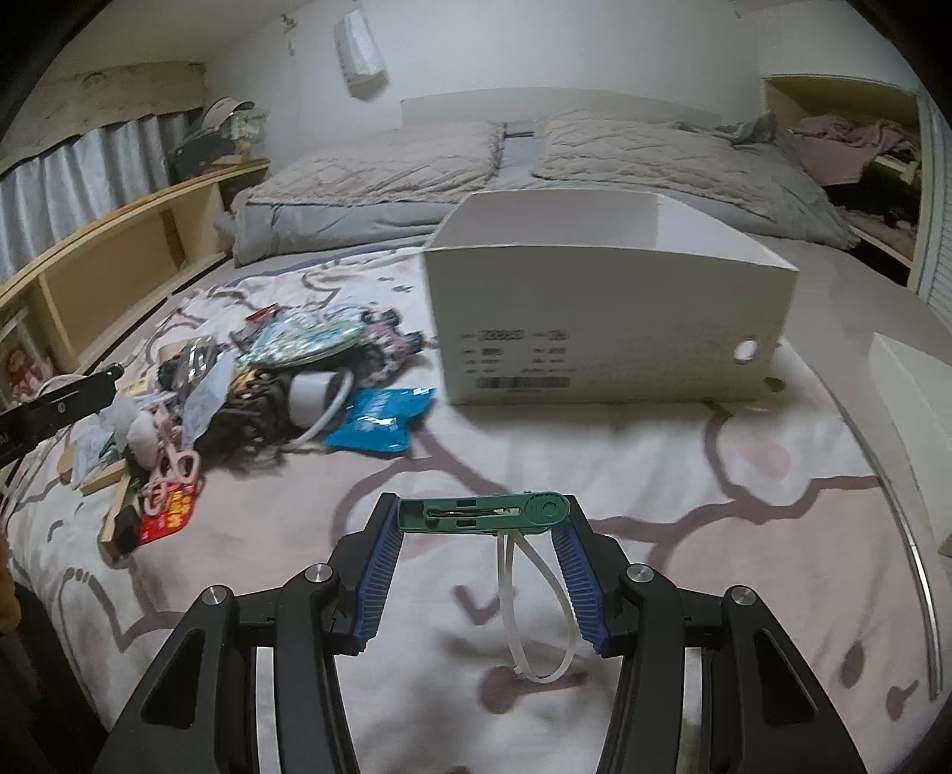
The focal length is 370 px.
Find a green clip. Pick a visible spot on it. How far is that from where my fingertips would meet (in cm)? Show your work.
Where the fingertips would meet: at (482, 511), depth ≈ 12.9 cm
Green clip: at (534, 511), depth ≈ 10.0 cm
Forward = object depth - fingertip depth = 10.0 - 12.9 = -2.9 cm
Right of the fingertips ≈ 1.4 cm
Down from the fingertips ≈ -0.8 cm
Straight-line distance = sqrt(forward^2 + right^2 + down^2) = sqrt((-2.9)^2 + 1.4^2 + (-0.8)^2) = 3.3 cm
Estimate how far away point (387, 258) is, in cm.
53.6
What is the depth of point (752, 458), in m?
0.189
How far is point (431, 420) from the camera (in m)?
0.254
